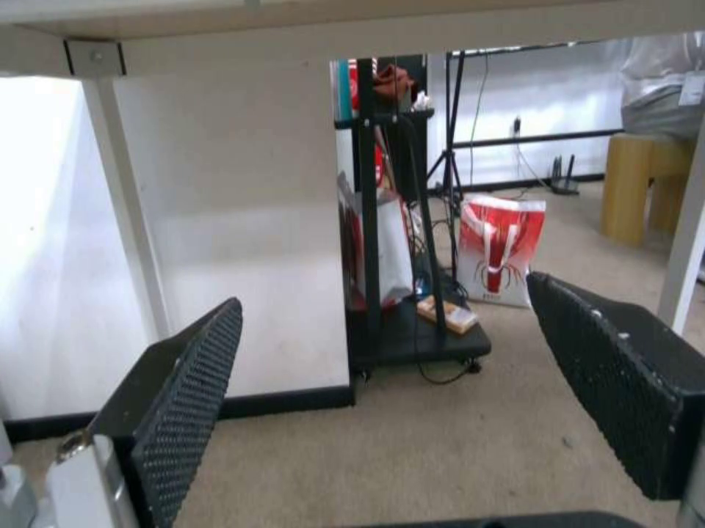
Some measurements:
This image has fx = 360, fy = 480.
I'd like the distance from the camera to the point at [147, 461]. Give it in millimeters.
approximately 71 mm
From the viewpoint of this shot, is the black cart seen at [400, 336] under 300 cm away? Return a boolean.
true
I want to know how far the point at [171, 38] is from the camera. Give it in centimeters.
approximately 61.2 cm
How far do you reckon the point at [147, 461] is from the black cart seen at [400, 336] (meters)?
approximately 1.044 m
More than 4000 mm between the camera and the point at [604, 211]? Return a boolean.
false
